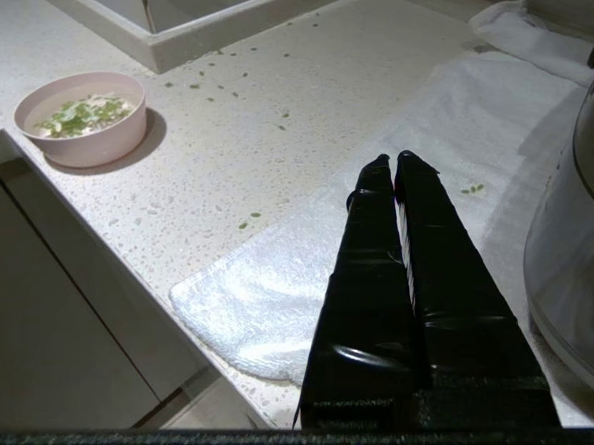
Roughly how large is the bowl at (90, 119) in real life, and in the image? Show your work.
Physical size ≈ 12.0 cm
Edges: (21, 131), (145, 110)
Size in pixels = √((145 - 21)² + (131 - 110)²) = 126 px
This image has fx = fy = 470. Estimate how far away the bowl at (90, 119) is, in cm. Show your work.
Depth = focal length × physical size / size in pixels = 470 × 12.0 / 126 = 44.8 cm
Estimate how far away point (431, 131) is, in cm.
50.8
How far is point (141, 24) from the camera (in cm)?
57.9
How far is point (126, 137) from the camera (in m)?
0.46
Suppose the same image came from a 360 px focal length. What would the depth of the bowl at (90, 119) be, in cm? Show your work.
Depth = focal length × physical size / size in pixels = 360 × 12.0 / 126 = 34.3 cm
